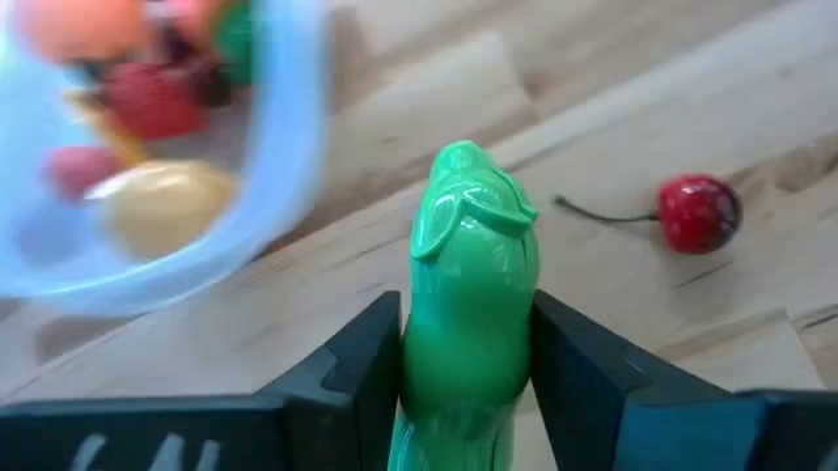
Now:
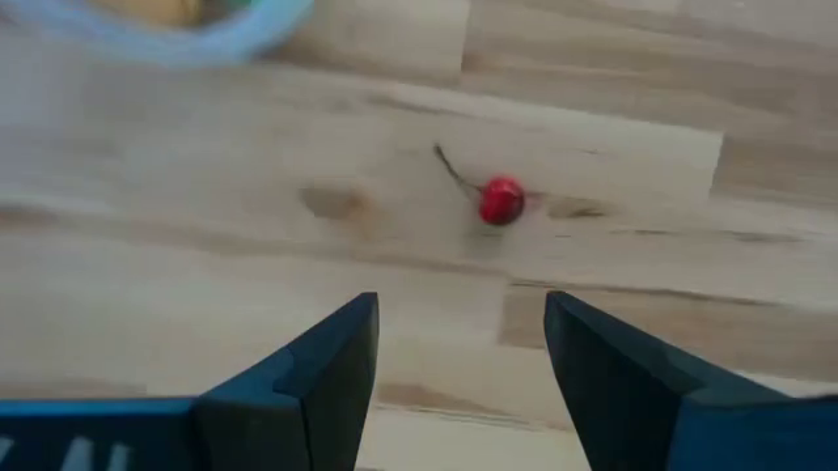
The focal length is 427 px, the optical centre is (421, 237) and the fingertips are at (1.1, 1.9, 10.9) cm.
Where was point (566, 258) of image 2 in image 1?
out of view
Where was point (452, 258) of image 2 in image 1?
[673, 335]
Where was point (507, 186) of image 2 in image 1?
[690, 185]
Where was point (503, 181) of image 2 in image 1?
[679, 183]
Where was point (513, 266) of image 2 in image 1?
[782, 298]
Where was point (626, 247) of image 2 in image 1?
out of view
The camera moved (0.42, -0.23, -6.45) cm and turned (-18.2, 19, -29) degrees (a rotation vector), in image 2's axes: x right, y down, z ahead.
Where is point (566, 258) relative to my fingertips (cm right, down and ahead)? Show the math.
Match in image 1: out of view, so can't triangulate
Estimated depth ≈ 23.1 cm
Right of the camera = (x - centre x) * depth / focal length = (566 - 421) * 23.1 / 427 = 7.8 cm
Down from the camera = (y - centre y) * depth / focal length = (258 - 237) * 23.1 / 427 = 1.1 cm
From the fingertips = (right, down, depth) - fingertips = (7.8, 1.1, 23.1) - (1.1, 1.9, 10.9) = (6.7, -0.8, 12.2) cm
Between the fingers? no
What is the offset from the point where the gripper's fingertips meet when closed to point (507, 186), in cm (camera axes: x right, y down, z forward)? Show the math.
Match in image 1: (690, 185)
Lens distortion: small
Corrected for the turn = (690, 185) rotated by (18.2, -19, 29) degrees = (556, 156)
Shift in x = 556 - 507 = 49 px
Pixels from centre = 556 - 421 = 135 px
Depth = (focal length * move right - pixels from centre * move ahead) / shift = (427 * 0.42 - 135 * (-6.45)) / 49 = (179.34 - (-870.75)) / 49 = 1050.09 / 49 = 21.4 cm
Right of the camera = (x - centre x) * depth / focal length = (507 - 421) * 21.4 / 427 = 4.3 cm
Down from the camera = (y - centre y) * depth / focal length = (186 - 237) * 21.4 / 427 = -2.6 cm
From the fingertips = (right, down, depth) - fingertips = (4.3, -2.6, 21.4) - (1.1, 1.9, 10.9) = (3.2, -4.5, 10.5) cm
Between the fingers? no
